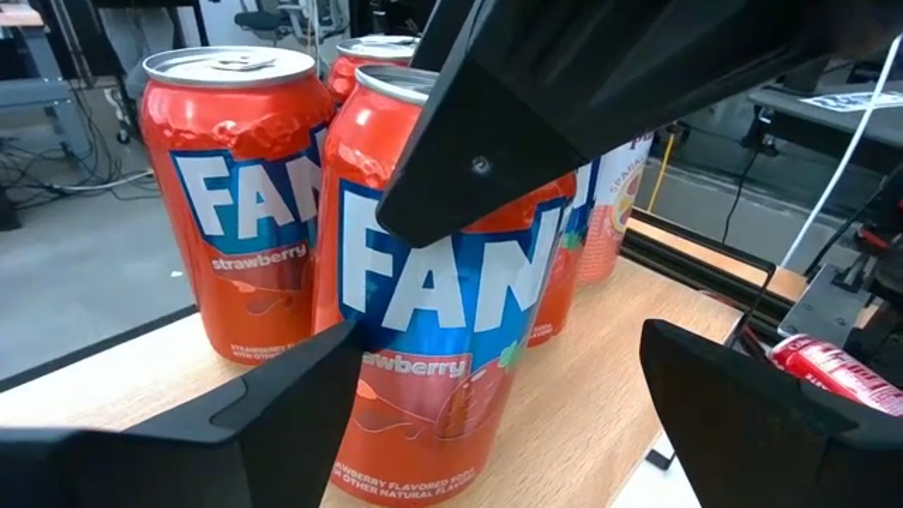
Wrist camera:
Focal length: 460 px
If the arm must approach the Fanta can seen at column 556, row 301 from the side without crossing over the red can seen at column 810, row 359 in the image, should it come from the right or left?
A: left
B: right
A: left
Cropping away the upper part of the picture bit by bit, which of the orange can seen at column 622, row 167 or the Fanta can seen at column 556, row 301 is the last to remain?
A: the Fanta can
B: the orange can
A: the Fanta can
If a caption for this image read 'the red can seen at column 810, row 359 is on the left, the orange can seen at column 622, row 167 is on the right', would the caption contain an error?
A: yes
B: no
A: yes
